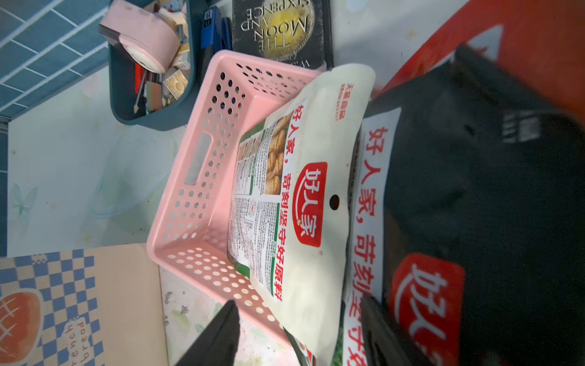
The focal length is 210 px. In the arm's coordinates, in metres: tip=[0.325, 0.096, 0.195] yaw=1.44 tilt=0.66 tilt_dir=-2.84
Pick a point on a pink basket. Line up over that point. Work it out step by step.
Pink basket: pixel (248, 84)
Going straight down, the gripper lands at: (312, 286)
Gap right in the image: about -0.120 m
Gap up in the image: about 0.214 m
Image right, in the arm's axes = (cos(yaw), sin(yaw)) = (cos(1.44), sin(1.44)) = (0.130, 0.991)
Image up, in the arm's axes = (-sin(yaw), cos(yaw)) = (-0.991, 0.130)
Move = gap right * image right + gap up * image up = -0.120 * (0.130, 0.991) + 0.214 * (-0.991, 0.130) = (-0.228, -0.091) m
Goal = tip + move = (0.325, 0.096) + (-0.228, -0.091) = (0.097, 0.005) m
Distance to move = sqrt((-0.228)^2 + (-0.091)^2) = 0.245 m
Lined up already (within 0.02 m)? 0.245 >= 0.02, so no
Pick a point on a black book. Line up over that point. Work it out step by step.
Black book: pixel (281, 31)
Going straight down, the gripper lands at: (312, 286)
Gap right in the image: about -0.077 m
Gap up in the image: about 0.290 m
Image right, in the arm's axes = (cos(yaw), sin(yaw)) = (cos(1.44), sin(1.44)) = (0.130, 0.991)
Image up, in the arm's axes = (-sin(yaw), cos(yaw)) = (-0.991, 0.130)
Move = gap right * image right + gap up * image up = -0.077 * (0.130, 0.991) + 0.290 * (-0.991, 0.130) = (-0.297, -0.039) m
Goal = tip + move = (0.325, 0.096) + (-0.297, -0.039) = (0.028, 0.057) m
Distance to move = sqrt((-0.297)^2 + (-0.039)^2) = 0.300 m
Lined up already (within 0.02 m)? 0.300 >= 0.02, so no
